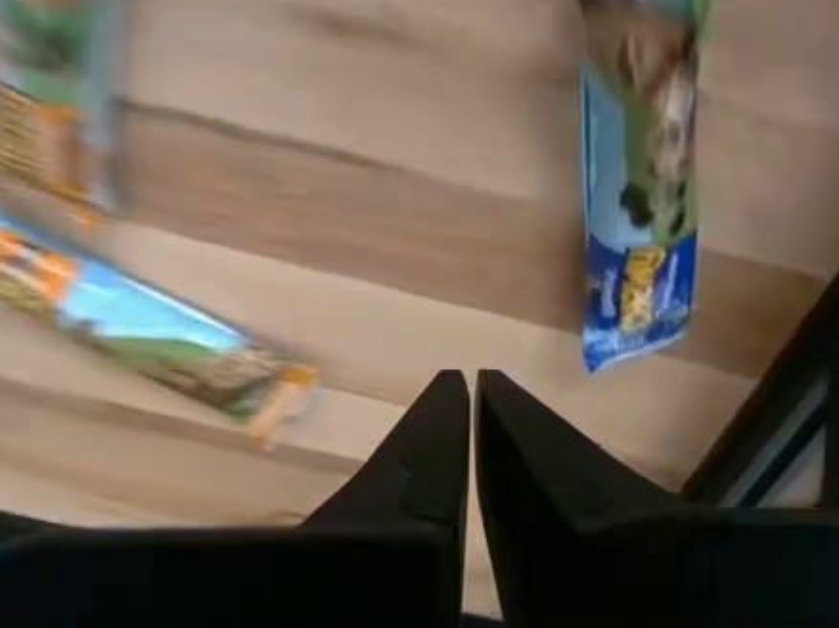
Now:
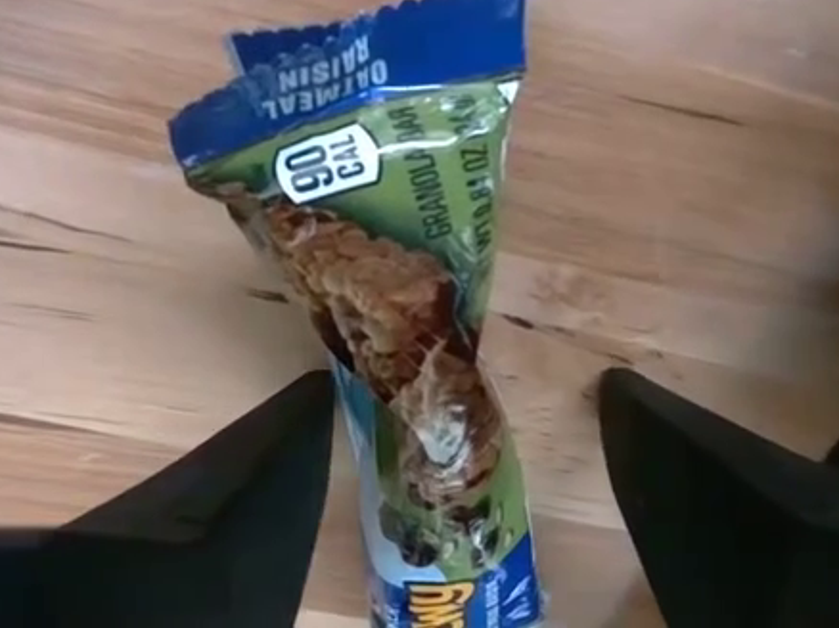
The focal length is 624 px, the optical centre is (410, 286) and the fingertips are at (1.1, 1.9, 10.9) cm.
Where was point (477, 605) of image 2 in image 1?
[664, 273]
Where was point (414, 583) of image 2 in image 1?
[632, 247]
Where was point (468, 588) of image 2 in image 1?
[662, 255]
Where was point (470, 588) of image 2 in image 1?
[663, 255]
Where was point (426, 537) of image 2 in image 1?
[649, 203]
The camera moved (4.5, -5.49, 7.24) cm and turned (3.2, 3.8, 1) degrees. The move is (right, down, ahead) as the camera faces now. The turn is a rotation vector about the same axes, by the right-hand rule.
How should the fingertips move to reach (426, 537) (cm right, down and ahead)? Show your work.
Match in image 1: (649, 203)
Lens distortion: small
With the camera's turn undone = (649, 203) rotated by (-3.2, -3.8, -1) degrees = (600, 236)
Parallax in y = 236 - 537 = -301 px
Pixels from centre = 236 - 286 = -50 px
Depth = (focal length × move down - pixels from centre × move ahead) / parallax = (624 × (-5.49) - (-50) × 7.24) / (-301) = (-3425.76 - (-362)) / (-301) = -3063.76 / (-301) = 10.2 cm
Right of the camera = (x - centre x) × depth / focal length = (426 - 410) × 10.2 / 624 = 0.3 cm
Down from the camera = (y - centre y) × depth / focal length = (537 - 286) × 10.2 / 624 = 4.1 cm
From the fingertips = (right, down, depth) - fingertips = (0.3, 4.1, 10.2) - (1.1, 1.9, 10.9) = (-0.8, 2.2, -0.7) cm
If I closed now, would that point be between the fingertips? no
